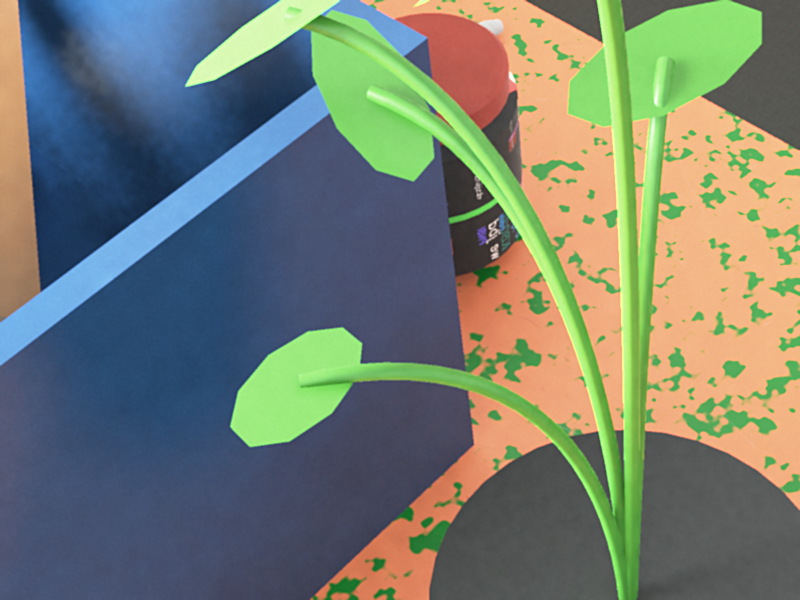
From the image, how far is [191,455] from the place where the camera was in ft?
1.576

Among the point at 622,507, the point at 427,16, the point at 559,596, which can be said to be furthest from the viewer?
the point at 427,16

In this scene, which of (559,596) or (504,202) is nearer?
(504,202)

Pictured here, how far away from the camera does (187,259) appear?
0.429m

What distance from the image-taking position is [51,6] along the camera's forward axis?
632 millimetres

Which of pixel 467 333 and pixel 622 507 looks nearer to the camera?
pixel 622 507

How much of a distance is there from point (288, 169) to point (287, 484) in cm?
13.8

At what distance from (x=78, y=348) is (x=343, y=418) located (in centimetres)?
14.5

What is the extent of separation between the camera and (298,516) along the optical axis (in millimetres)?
550

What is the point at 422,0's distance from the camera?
240mm

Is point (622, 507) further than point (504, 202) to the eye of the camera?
Yes

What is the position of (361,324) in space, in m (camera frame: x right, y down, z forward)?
(-0.013, 0.008, 0.516)

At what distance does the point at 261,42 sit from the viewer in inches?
12.56

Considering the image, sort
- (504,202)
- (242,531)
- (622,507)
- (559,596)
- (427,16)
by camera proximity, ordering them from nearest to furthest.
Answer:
(504,202), (622,507), (559,596), (242,531), (427,16)

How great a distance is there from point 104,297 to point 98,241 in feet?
1.043

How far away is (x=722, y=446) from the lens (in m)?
0.616

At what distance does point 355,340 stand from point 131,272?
0.279ft

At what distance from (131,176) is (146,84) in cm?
8.8

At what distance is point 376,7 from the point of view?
81.7 centimetres

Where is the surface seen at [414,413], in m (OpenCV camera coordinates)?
(0.006, 0.043, 0.576)

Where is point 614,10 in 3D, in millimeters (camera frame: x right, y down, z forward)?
(38, -51, 265)

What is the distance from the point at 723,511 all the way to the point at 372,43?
22.1cm

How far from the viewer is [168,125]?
0.621 meters
